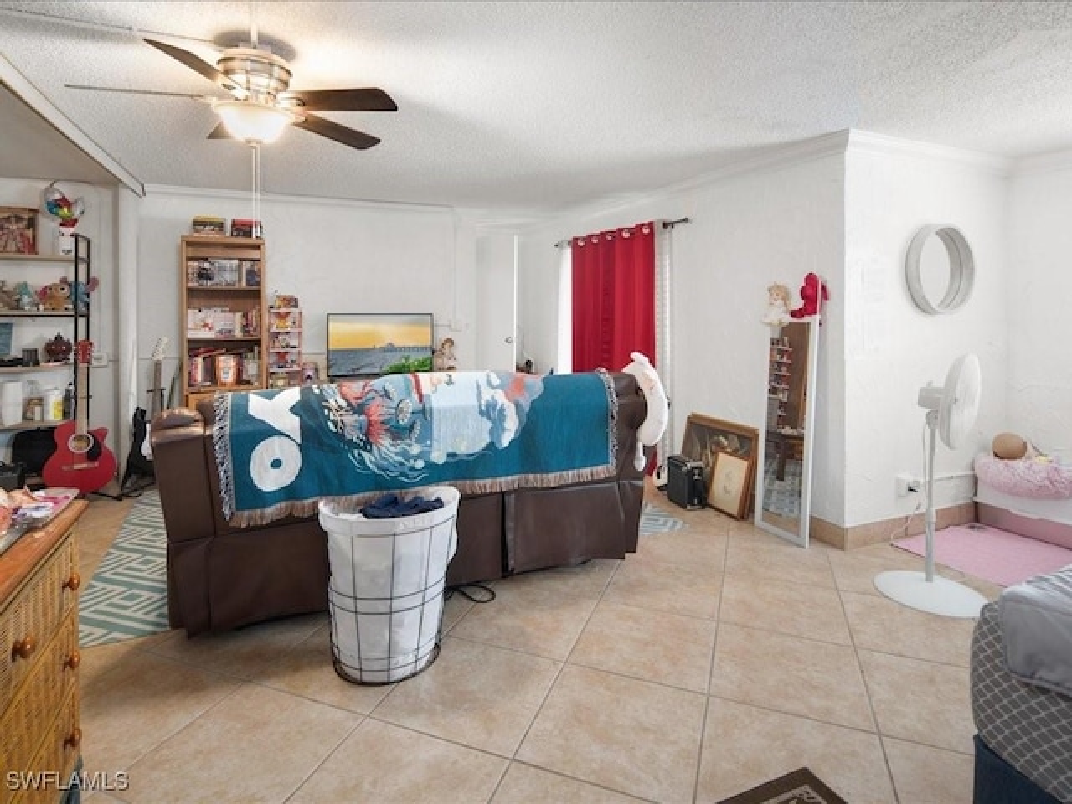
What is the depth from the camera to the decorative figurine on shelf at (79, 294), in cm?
422.7
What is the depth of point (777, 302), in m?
3.575
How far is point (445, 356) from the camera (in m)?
5.520
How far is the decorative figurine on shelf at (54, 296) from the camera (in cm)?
417.6
